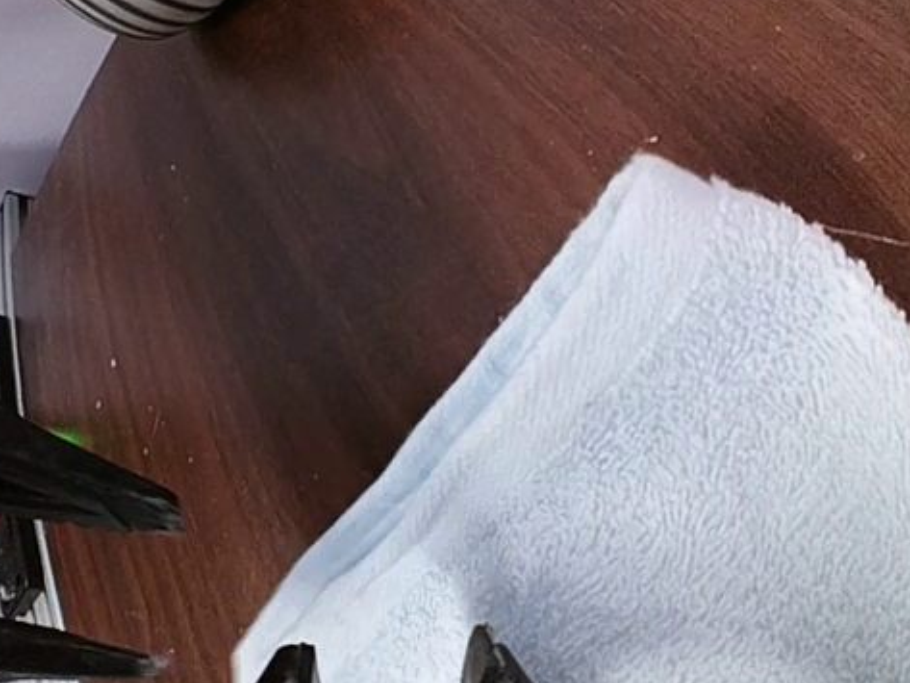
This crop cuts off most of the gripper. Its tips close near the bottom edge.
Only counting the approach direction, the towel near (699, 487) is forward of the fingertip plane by 1.0 centimeters.
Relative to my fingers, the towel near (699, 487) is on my right.
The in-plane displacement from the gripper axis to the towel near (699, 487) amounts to 4.7 centimeters right and 2.8 centimeters up.
